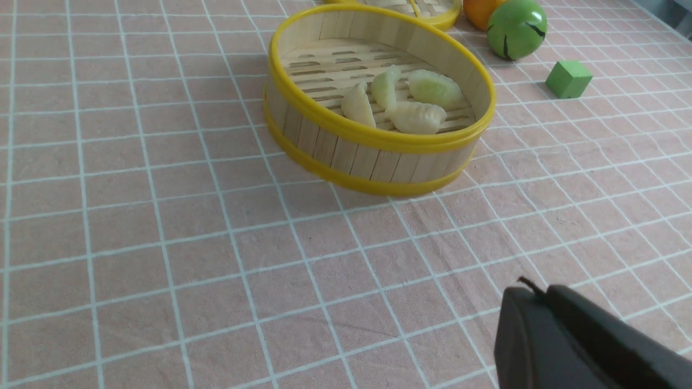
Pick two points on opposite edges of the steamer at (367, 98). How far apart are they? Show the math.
Actual size ~ 19.3 cm
Edge pixels: (269, 67), (481, 135)
Size in pixels = sqrt((481 - 269)**2 + (135 - 67)**2) = 223 px
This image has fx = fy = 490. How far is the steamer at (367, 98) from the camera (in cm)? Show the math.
Distance from the camera = focal length * actual size / size in pixels = 490 * 19.3 / 223 = 42.4 cm
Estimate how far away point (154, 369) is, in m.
0.29
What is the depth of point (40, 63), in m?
0.45
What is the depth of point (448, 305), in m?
0.38
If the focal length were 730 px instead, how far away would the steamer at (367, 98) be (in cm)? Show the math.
Distance from the camera = focal length * actual size / size in pixels = 730 * 19.3 / 223 = 63.2 cm
